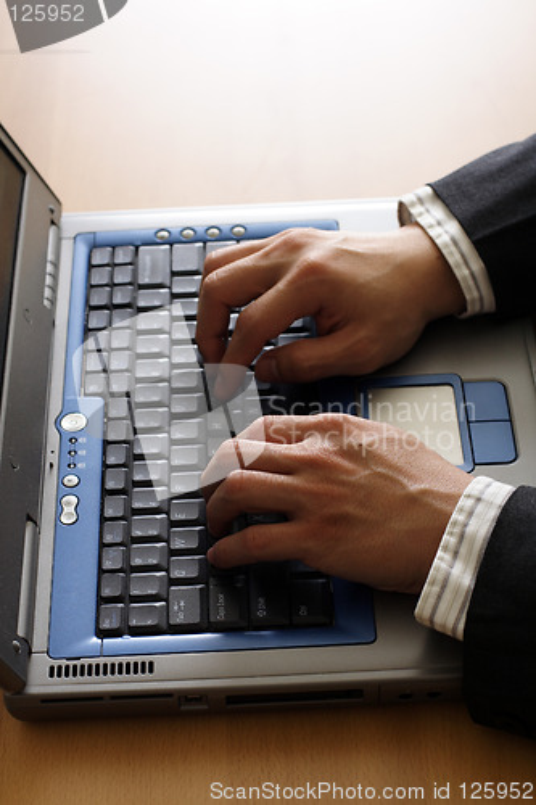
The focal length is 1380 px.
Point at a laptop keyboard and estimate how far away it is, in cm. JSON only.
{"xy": [174, 456], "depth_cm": 72.7}
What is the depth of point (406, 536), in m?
0.673
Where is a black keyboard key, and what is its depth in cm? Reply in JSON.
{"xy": [269, 596], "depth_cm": 68.1}
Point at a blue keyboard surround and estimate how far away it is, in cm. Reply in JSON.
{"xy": [90, 498], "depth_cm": 71.6}
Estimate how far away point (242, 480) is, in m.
0.674
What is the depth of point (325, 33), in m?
0.959
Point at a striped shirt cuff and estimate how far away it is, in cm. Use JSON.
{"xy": [461, 557], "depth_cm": 65.7}
